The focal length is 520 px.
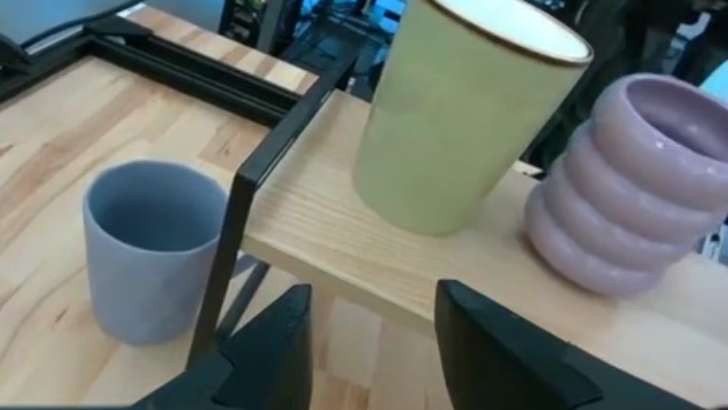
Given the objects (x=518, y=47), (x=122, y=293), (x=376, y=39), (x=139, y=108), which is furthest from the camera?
(x=376, y=39)

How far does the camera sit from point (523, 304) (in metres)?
0.29

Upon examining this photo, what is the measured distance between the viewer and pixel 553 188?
0.31m

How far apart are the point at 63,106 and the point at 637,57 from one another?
49.8 cm

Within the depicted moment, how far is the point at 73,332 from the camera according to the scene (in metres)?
0.33

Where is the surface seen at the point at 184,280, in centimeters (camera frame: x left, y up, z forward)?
(10.8, -4.5, 30.3)

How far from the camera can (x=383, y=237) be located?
28.7 cm

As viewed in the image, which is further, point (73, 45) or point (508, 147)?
point (73, 45)

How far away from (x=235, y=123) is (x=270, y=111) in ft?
0.14

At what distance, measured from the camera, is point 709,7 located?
333mm

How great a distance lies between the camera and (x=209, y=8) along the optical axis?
9.573 feet

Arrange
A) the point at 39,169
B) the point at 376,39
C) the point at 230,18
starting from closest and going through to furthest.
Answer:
1. the point at 39,169
2. the point at 230,18
3. the point at 376,39

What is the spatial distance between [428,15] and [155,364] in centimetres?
27.1

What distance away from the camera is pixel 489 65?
0.763ft

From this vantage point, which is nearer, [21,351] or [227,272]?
[227,272]

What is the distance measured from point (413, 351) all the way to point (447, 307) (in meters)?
0.35

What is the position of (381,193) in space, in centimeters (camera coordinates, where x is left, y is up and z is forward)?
(-0.9, 0.6, 29.4)

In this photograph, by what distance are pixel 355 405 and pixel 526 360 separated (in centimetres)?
32.6

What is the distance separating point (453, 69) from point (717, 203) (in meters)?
0.14

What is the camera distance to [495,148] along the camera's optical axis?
0.27 m

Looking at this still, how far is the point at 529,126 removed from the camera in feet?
0.85

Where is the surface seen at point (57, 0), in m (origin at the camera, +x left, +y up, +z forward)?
(1.465, 0.974, 2.378)

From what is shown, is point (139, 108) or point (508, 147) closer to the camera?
point (508, 147)
